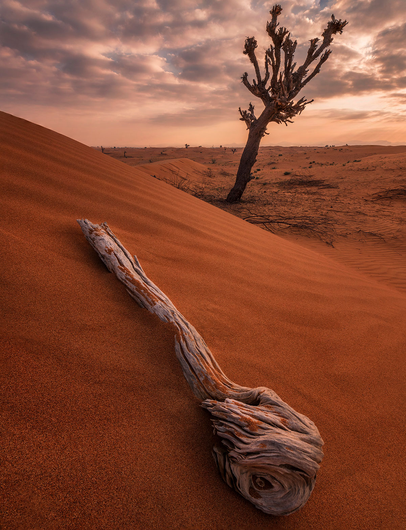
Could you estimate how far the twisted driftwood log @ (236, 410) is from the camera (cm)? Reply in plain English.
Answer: 123 cm, roughly.
